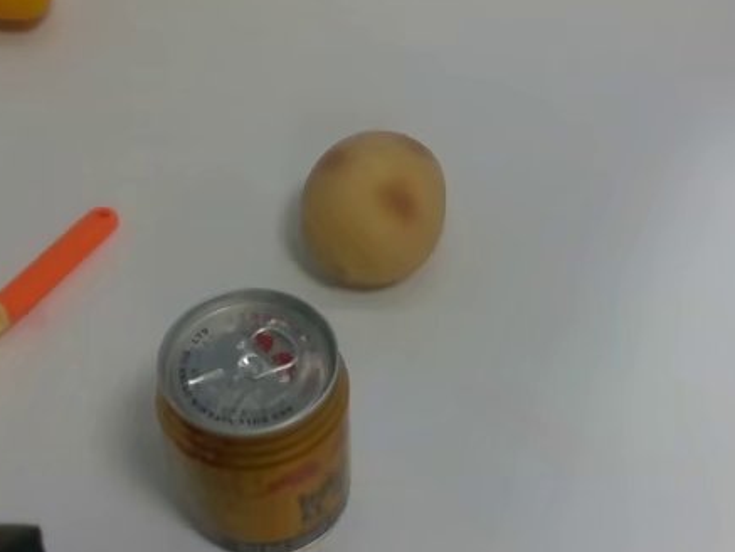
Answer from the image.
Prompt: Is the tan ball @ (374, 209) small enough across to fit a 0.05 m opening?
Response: No

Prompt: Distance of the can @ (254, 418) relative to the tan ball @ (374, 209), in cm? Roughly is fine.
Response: 14 cm

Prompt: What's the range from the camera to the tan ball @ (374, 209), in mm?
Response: 446 mm

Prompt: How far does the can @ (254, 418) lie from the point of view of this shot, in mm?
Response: 331 mm

